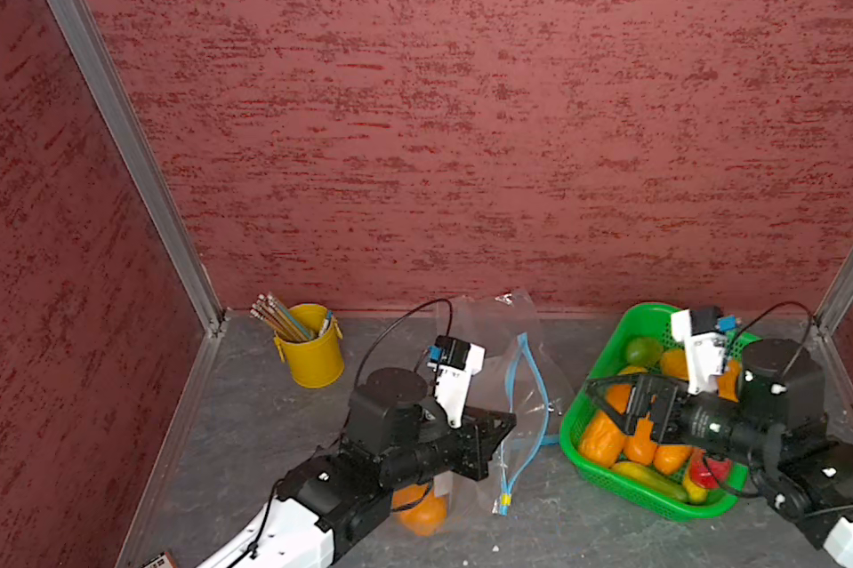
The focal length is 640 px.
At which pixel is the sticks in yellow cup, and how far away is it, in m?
(265, 307), 0.998 m
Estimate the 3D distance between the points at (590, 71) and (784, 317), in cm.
63.6
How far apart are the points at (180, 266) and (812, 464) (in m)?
1.055
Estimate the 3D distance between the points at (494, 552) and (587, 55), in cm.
70.6
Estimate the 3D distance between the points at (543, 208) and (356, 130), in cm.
32.1
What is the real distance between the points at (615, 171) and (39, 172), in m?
0.785
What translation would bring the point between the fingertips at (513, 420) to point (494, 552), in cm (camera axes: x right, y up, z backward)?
-2.1, -20.3, -17.6
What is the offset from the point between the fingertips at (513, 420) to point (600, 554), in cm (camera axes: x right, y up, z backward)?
13.3, -20.6, -17.8
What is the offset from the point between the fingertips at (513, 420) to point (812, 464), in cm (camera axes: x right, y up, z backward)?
24.5, -2.2, 21.5
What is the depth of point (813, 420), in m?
0.561
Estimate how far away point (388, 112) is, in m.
0.942
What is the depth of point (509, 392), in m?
0.766
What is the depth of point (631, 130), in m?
0.959
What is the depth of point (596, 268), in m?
1.171
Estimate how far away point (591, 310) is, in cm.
125.3
